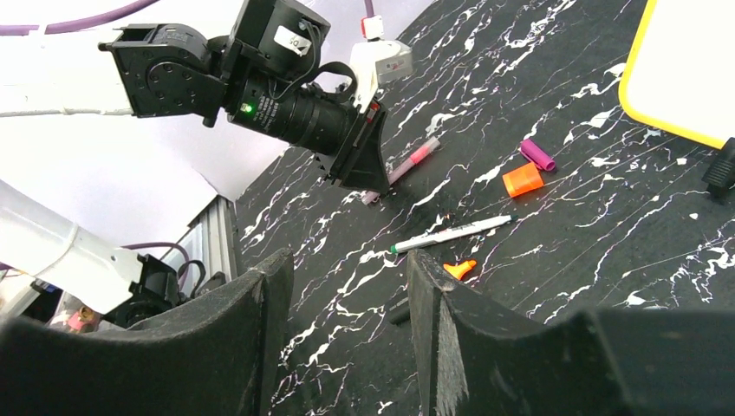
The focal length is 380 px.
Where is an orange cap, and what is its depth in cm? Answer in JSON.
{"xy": [522, 179], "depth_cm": 34.7}
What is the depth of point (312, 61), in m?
0.32
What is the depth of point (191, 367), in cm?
6.1
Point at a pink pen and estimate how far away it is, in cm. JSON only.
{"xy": [417, 156], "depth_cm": 45.9}
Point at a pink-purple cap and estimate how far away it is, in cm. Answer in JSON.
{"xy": [531, 152], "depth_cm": 35.9}
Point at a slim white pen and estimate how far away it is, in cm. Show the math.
Position in the image: (425, 240)
Endpoints: (390, 249), (516, 216)
Apparent size = √((516 - 390)² + (249 - 216)²) = 130 px
Physical size ≈ 13.4 cm
Depth = focal length · physical size / apparent size = 380 · 13.4 / 130 = 39.2 cm
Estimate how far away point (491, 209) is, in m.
0.37
